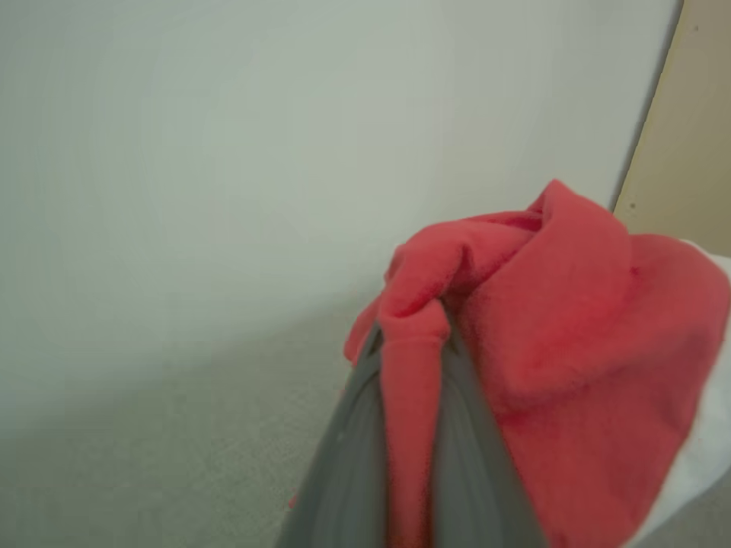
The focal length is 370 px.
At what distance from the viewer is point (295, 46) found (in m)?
0.42

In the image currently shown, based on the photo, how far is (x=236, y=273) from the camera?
19.37 inches

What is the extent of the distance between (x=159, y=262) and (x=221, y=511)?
30.0 cm

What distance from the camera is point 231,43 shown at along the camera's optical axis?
0.39 metres

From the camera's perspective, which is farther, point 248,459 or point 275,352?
point 275,352

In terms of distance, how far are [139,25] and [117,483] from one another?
372mm

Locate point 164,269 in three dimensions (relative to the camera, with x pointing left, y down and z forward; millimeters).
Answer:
(227, -4, 439)

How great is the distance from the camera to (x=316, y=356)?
34.5cm

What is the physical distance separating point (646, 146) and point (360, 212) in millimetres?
1006

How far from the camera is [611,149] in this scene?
0.99m

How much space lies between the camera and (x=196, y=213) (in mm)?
436

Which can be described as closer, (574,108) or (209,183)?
(209,183)

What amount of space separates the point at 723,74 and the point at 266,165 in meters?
1.10

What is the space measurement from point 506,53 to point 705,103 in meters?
0.66

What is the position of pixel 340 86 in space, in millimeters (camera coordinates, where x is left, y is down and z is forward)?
(30, -236, 474)

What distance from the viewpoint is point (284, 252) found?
1.706ft

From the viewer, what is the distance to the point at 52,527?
0.683ft

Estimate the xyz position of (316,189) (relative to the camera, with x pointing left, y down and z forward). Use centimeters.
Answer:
(6.4, -11.3, 51.0)

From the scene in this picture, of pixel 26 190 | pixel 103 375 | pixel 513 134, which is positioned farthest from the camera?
pixel 513 134

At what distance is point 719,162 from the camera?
0.84 meters

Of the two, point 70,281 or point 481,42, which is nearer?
point 70,281

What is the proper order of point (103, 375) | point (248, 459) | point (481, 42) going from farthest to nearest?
point (481, 42), point (103, 375), point (248, 459)

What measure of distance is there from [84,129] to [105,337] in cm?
21.8
